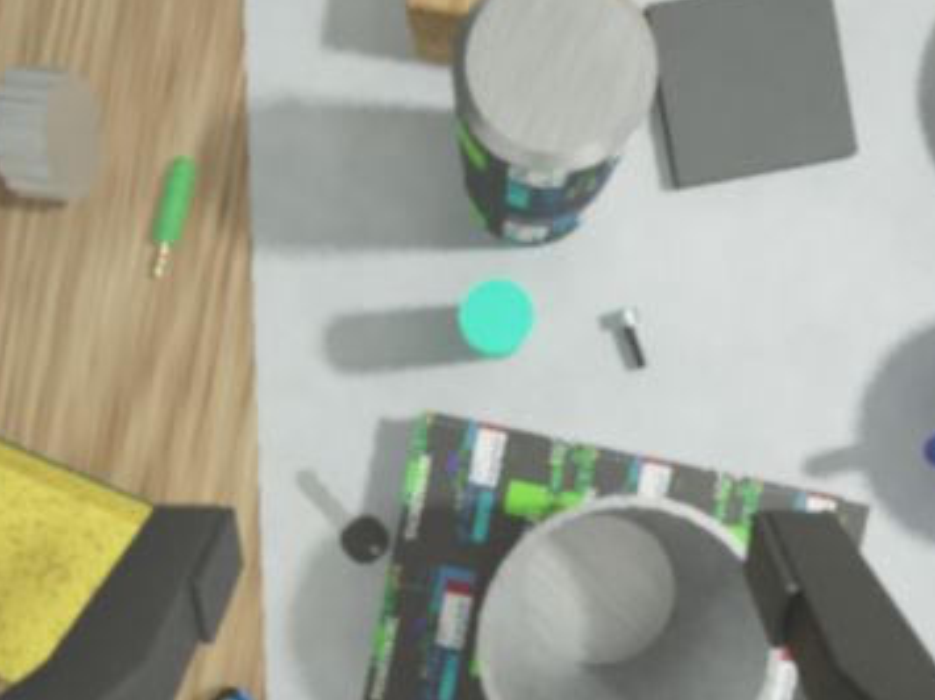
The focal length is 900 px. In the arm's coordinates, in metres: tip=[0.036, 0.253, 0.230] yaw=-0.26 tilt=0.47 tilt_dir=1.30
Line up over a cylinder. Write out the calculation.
Cylinder: pixel (496, 317)
Where the gripper would land: (491, 438)
Error right in the picture ≈ 0.002 m
Error up in the picture ≈ 0.041 m
Picture right, in the arm's axes = (cos(yaw), sin(yaw)) = (cos(-0.26), sin(-0.26)) = (0.966, -0.257)
Picture up, in the arm's axes = (-sin(yaw), cos(yaw)) = (0.257, 0.966)
Move = error right × picture right + error up × picture up = 0.002 × (0.966, -0.257) + 0.041 × (0.257, 0.966) = (0.012, 0.039) m
New position = tip + move = (0.036, 0.253) + (0.012, 0.039) = (0.048, 0.292) m
Length of the move = √(0.012² + 0.039²) = 0.041 m
Already lined up (within 0.02 m)? 0.041 ≥ 0.02, so no
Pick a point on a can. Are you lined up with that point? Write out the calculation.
Can: pixel (549, 98)
Where the gripper would land: (491, 438)
Error right in the picture ≈ 0.014 m
Error up in the picture ≈ 0.092 m
Picture right, in the arm's axes = (cos(yaw), sin(yaw)) = (cos(-0.26), sin(-0.26)) = (0.966, -0.257)
Picture up, in the arm's axes = (-sin(yaw), cos(yaw)) = (0.257, 0.966)
Move = error right × picture right + error up × picture up = 0.014 × (0.966, -0.257) + 0.092 × (0.257, 0.966) = (0.037, 0.085) m
New position = tip + move = (0.036, 0.253) + (0.037, 0.085) = (0.073, 0.338) m
Length of the move = √(0.037² + 0.085²) = 0.093 m
Lined up (within 0.02 m)? 0.093 ≥ 0.02, so no
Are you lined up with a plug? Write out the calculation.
Plug: pixel (172, 209)
Where the gripper would land: (491, 438)
Error right in the picture ≈ -0.126 m
Error up in the picture ≈ 0.088 m
Picture right, in the arm's axes = (cos(yaw), sin(yaw)) = (cos(-0.26), sin(-0.26)) = (0.966, -0.257)
Picture up, in the arm's axes = (-sin(yaw), cos(yaw)) = (0.257, 0.966)
Move = error right × picture right + error up × picture up = -0.126 × (0.966, -0.257) + 0.088 × (0.257, 0.966) = (-0.099, 0.117) m
New position = tip + move = (0.036, 0.253) + (-0.099, 0.117) = (-0.063, 0.370) m
Length of the move = √((-0.099)² + 0.117²) = 0.153 m
Lined up (within 0.02 m)? 0.153 ≥ 0.02, so no
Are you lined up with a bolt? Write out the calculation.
Bolt: pixel (633, 338)
Where the gripper would land: (491, 438)
Error right in the picture ≈ 0.056 m
Error up in the picture ≈ 0.039 m
Picture right, in the arm's axes = (cos(yaw), sin(yaw)) = (cos(-0.26), sin(-0.26)) = (0.966, -0.257)
Picture up, in the arm's axes = (-sin(yaw), cos(yaw)) = (0.257, 0.966)
Move = error right × picture right + error up × picture up = 0.056 × (0.966, -0.257) + 0.039 × (0.257, 0.966) = (0.064, 0.023) m
New position = tip + move = (0.036, 0.253) + (0.064, 0.023) = (0.100, 0.276) m
Length of the move = √(0.064² + 0.023²) = 0.068 m
Lined up (within 0.02 m)? 0.068 ≥ 0.02, so no
